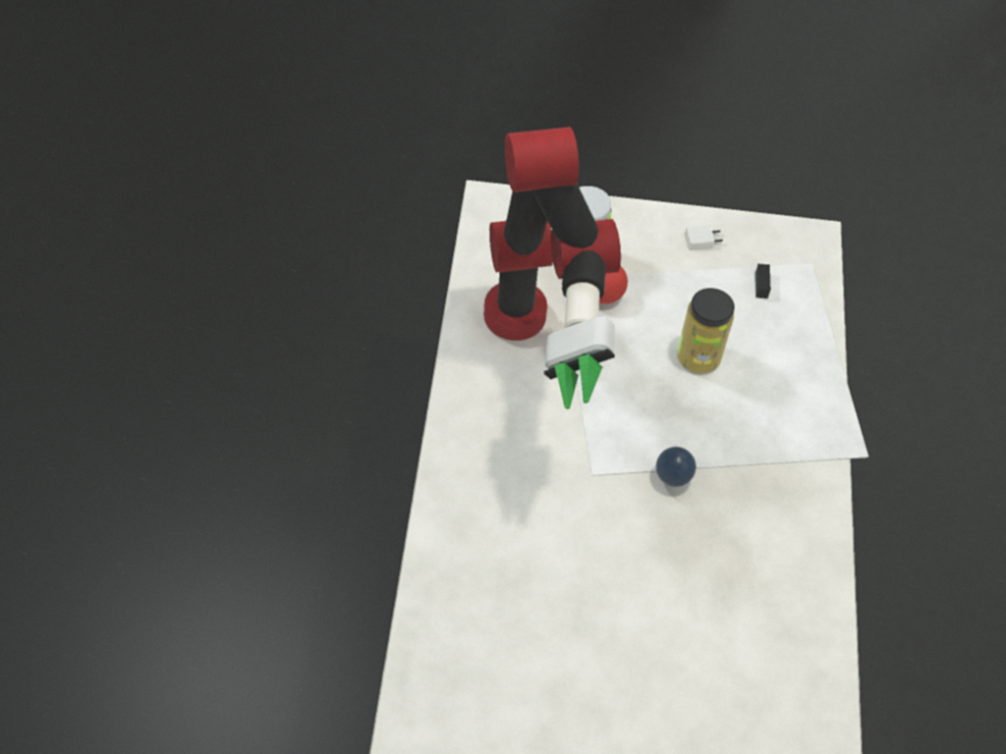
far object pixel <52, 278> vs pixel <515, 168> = Pixel <52, 278>.
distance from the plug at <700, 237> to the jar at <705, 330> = 1 foot.
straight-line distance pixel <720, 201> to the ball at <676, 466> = 4 feet.
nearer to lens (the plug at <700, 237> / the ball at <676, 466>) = The ball.
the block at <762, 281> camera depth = 7 feet.
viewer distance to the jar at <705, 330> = 6 feet.
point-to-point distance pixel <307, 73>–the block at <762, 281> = 5 feet.
